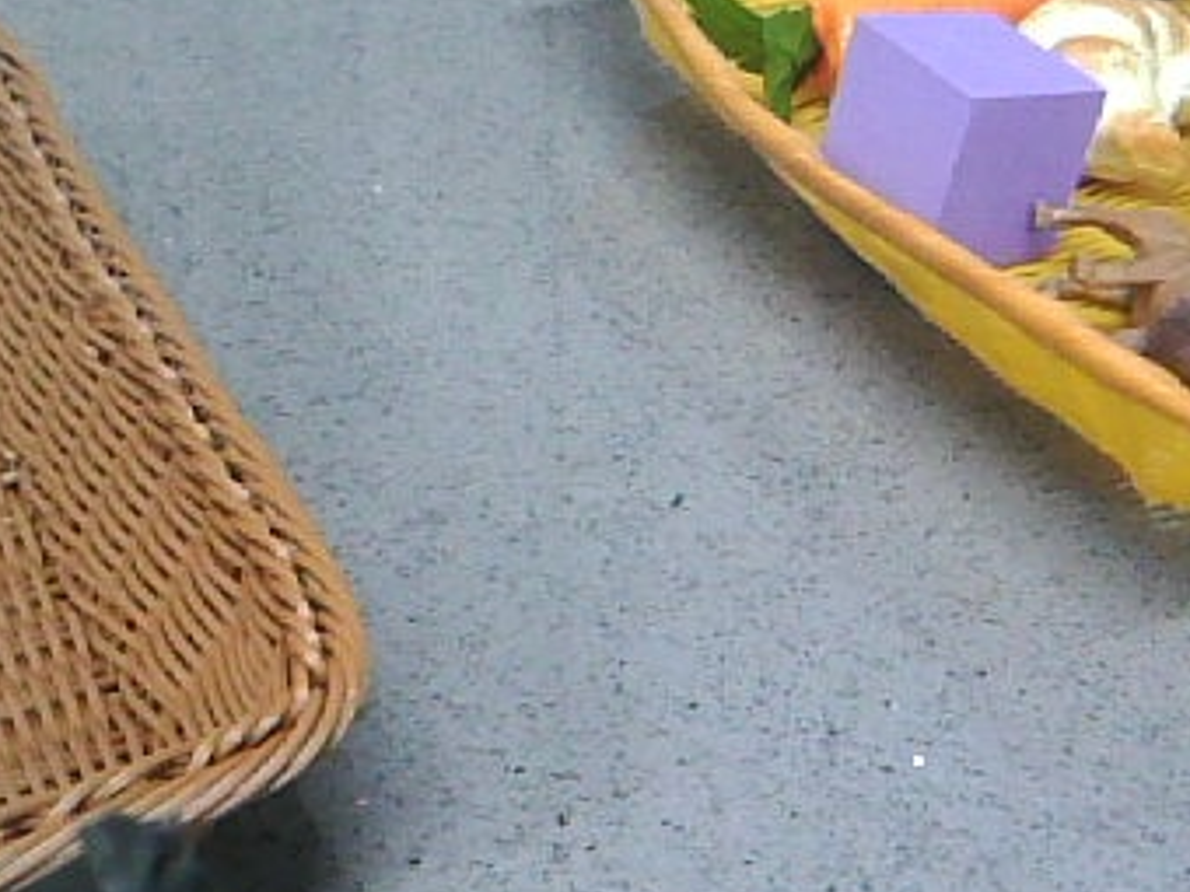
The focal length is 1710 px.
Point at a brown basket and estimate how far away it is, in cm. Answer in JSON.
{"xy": [12, 589], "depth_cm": 39.8}
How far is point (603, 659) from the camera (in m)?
0.42
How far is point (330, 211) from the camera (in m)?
0.57
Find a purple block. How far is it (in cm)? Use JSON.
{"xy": [967, 124], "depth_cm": 50.9}
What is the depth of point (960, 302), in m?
0.48
